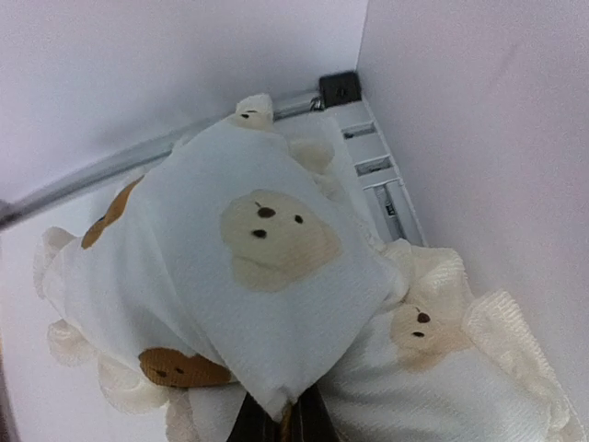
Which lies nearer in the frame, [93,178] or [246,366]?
[246,366]

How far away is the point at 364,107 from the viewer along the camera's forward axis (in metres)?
0.218

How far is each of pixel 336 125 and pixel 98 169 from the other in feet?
0.609

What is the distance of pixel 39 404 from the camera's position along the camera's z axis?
0.166 meters

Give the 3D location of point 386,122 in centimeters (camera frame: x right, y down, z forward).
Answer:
(6.7, -6.7, 20.0)

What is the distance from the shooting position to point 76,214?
0.209 metres

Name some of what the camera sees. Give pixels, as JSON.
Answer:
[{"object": "small bear-print pillow", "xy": [267, 267]}]

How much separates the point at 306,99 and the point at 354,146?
0.052m

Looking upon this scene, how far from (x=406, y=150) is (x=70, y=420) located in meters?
0.306

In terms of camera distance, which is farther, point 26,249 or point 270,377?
point 26,249

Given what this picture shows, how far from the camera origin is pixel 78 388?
171 mm

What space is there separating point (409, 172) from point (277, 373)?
0.519 feet

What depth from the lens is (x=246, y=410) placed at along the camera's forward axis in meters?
0.070

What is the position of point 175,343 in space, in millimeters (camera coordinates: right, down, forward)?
(-35, 37, 89)

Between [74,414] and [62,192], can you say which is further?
[62,192]

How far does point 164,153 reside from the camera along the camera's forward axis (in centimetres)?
21.8

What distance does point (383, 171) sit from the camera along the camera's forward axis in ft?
0.675

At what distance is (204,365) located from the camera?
0.087 meters
